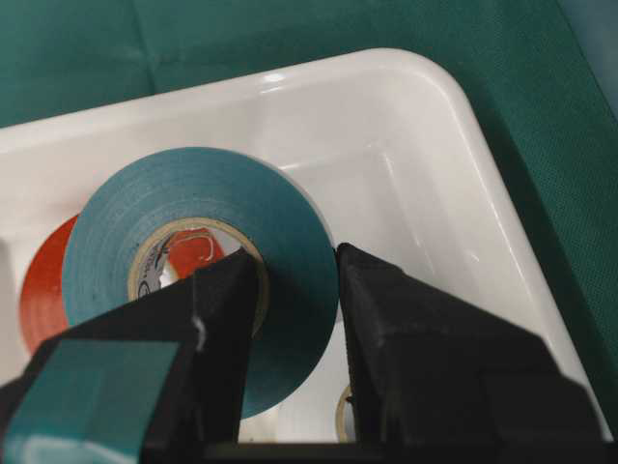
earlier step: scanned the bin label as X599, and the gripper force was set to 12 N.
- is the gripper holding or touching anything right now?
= it looks like its dark fingers are closed on the edge of a roll of tape.
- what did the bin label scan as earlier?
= the bin label scanned as X599.
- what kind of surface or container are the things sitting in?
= they're in a white tray or bin that's sitting on green cloth.
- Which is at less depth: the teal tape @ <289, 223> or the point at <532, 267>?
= teal tape @ <289, 223>
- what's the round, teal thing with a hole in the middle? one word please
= tape
